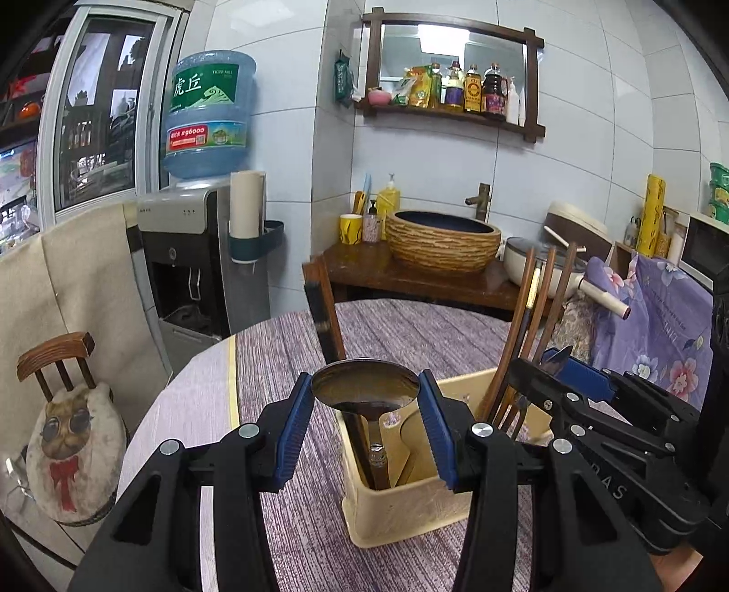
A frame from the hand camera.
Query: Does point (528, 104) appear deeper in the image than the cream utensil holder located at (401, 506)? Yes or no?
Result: Yes.
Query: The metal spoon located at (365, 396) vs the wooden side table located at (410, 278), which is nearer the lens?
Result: metal spoon
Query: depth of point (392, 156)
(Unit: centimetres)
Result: 102.0
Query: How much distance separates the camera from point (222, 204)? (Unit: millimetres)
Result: 593
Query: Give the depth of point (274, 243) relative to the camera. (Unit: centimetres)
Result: 74.6
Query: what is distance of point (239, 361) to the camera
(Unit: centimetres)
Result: 39.9
